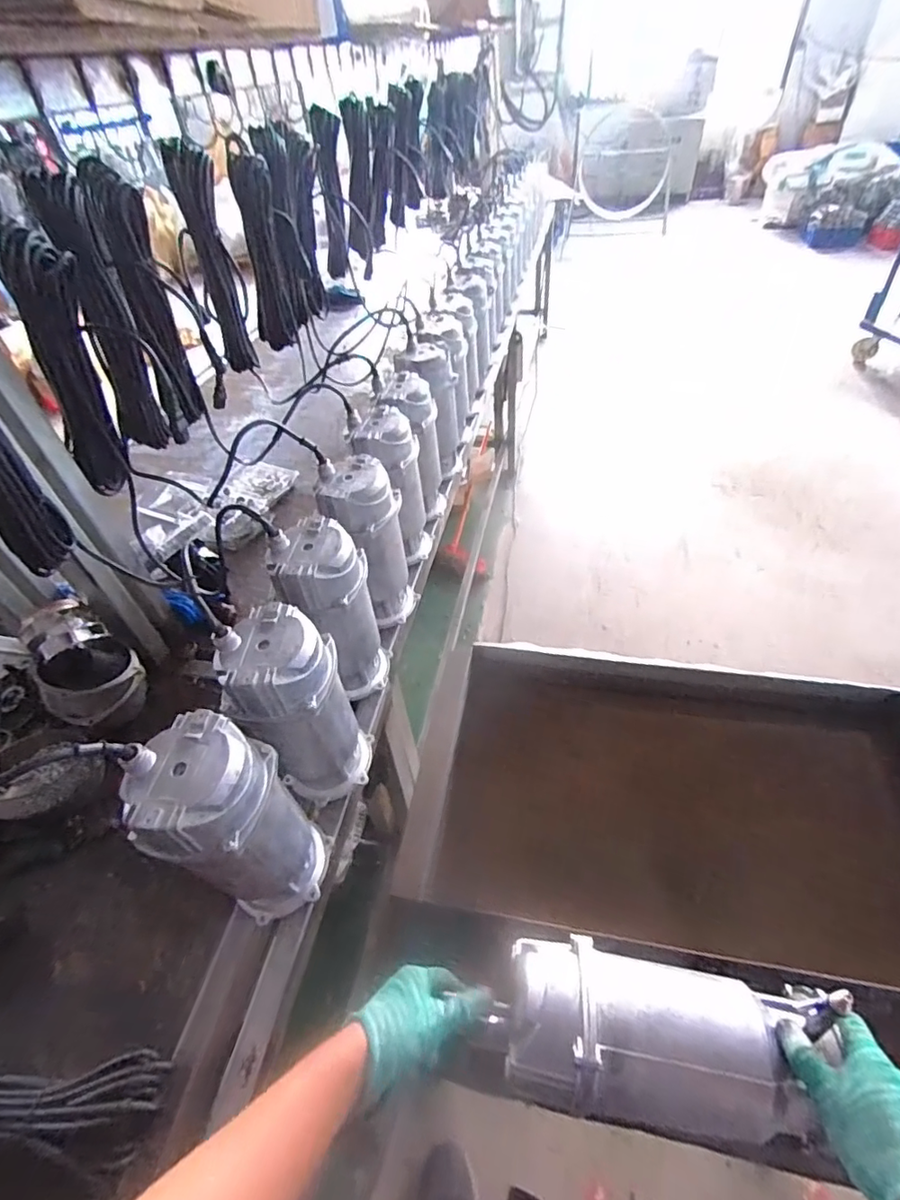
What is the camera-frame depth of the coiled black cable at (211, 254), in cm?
97.3
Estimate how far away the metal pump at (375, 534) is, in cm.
92.4
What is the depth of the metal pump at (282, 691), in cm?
70.6
